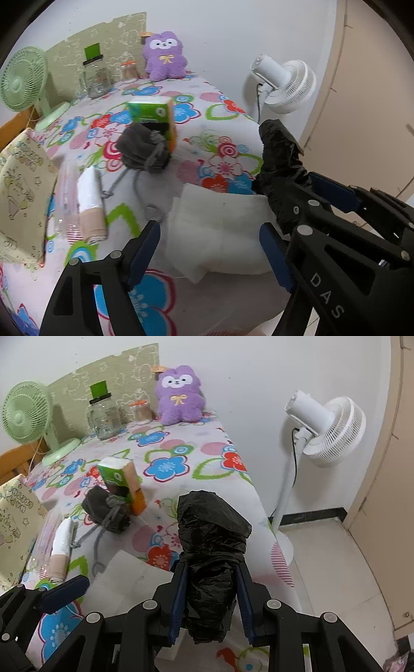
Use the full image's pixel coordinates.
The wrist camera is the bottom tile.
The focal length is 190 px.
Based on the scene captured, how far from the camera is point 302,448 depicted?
1.897 feet

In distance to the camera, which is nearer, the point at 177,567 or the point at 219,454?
the point at 177,567

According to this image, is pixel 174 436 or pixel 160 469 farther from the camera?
pixel 174 436

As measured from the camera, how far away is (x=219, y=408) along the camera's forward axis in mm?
619

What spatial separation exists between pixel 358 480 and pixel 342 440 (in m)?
0.695

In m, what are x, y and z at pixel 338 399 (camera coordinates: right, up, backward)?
(0.443, 0.374, -0.455)

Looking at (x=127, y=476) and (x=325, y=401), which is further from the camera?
(x=325, y=401)

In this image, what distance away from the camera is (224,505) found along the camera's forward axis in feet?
0.426

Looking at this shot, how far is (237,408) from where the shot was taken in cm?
62.7

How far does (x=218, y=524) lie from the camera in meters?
0.117

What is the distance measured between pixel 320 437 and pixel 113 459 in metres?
0.588

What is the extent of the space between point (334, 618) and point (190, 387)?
1.894 feet

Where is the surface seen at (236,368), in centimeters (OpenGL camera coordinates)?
(9.7, 47.3, -52.4)

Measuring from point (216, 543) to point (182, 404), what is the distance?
1.544ft

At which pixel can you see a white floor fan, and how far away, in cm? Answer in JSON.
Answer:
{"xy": [329, 431], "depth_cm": 46.7}

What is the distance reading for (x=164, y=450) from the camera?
0.367 meters

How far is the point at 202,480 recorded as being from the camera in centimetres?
27.3

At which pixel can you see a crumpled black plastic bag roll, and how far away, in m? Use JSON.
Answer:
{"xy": [212, 534], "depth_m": 0.118}

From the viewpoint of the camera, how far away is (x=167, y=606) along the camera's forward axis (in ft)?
0.241
